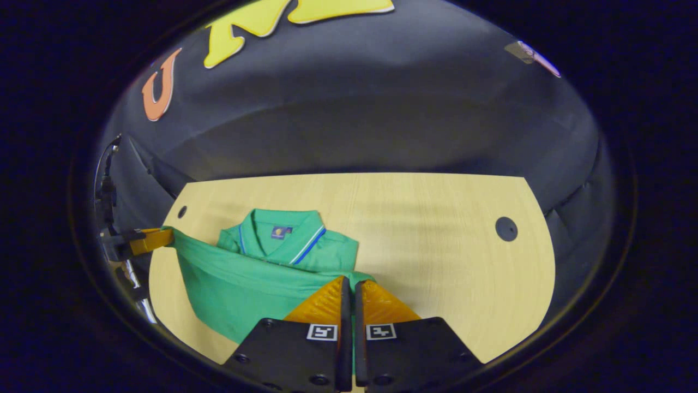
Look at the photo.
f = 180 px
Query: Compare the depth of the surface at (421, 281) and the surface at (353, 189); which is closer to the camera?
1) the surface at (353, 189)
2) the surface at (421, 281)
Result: 2
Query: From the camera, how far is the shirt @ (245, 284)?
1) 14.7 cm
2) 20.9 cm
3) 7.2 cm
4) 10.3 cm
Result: 2
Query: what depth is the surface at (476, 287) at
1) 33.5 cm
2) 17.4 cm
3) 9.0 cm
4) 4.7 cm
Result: 2
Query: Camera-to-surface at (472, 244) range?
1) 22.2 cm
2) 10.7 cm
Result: 1
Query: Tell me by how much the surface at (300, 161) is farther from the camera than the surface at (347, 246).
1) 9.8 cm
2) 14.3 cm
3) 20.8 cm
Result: 1
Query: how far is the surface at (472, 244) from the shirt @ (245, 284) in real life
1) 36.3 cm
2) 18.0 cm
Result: 1
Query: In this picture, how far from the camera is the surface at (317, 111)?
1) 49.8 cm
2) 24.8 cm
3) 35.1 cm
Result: 2
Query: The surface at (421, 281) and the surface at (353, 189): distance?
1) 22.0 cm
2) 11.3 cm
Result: 1
